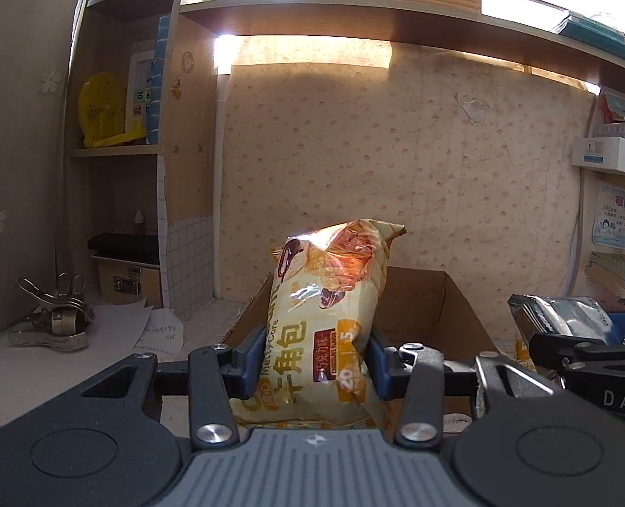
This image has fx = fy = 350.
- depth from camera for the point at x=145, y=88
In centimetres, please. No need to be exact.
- 49 cm
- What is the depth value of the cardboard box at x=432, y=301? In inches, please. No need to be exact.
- 18 in
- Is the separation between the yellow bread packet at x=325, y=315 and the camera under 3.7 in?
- nope
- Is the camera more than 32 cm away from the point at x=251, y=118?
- yep
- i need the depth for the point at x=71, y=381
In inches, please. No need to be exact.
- 13 in
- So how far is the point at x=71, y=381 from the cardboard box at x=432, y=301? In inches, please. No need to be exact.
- 19 in
